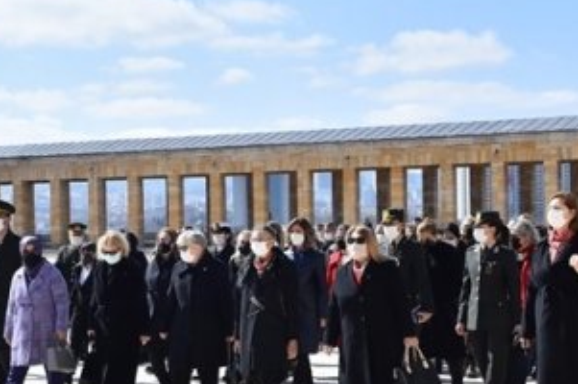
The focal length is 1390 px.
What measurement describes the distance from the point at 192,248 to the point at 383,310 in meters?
1.86

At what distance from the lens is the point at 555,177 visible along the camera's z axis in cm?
4755

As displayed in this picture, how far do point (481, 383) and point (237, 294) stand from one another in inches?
110

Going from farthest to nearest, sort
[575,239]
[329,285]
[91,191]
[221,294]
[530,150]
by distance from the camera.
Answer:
[91,191], [530,150], [329,285], [221,294], [575,239]

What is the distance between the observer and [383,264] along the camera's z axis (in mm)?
10328

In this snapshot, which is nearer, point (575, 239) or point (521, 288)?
point (575, 239)

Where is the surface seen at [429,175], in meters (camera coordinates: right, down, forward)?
(5.14, -0.59, 51.41)

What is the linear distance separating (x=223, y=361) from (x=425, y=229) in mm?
3208

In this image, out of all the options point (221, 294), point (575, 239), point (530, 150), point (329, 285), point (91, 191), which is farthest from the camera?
point (91, 191)

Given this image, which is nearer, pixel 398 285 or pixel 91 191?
pixel 398 285

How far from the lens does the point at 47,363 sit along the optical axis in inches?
458

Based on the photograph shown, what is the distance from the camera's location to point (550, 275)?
9461 millimetres

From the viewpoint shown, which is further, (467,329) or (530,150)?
(530,150)

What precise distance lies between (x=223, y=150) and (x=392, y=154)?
23.0 ft

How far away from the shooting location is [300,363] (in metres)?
12.0

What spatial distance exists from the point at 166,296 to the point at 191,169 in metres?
41.8

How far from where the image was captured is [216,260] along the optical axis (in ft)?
37.3

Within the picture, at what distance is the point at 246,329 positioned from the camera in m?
10.9

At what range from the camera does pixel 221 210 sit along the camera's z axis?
54257 mm

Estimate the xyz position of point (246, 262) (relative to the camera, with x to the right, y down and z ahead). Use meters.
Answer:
(-0.40, 0.67, 13.20)

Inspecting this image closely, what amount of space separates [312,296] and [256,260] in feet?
9.59

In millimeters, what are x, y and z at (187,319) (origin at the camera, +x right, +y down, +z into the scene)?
(-830, 1041, 11270)

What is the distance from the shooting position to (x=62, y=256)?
599 inches
